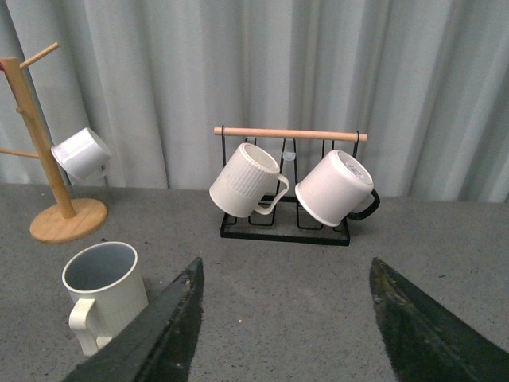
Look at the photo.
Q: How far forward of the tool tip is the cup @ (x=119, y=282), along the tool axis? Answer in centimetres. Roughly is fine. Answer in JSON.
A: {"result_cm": 17}
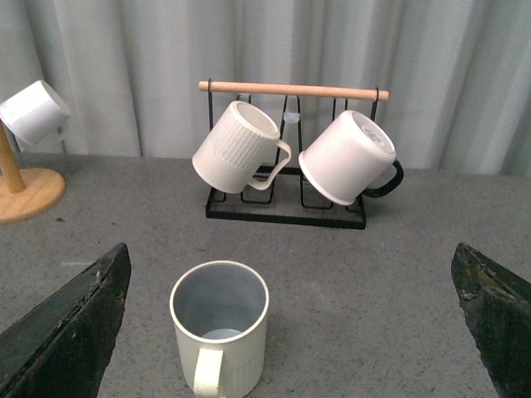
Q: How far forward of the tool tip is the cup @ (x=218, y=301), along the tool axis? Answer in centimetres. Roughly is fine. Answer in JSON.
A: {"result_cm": 19}
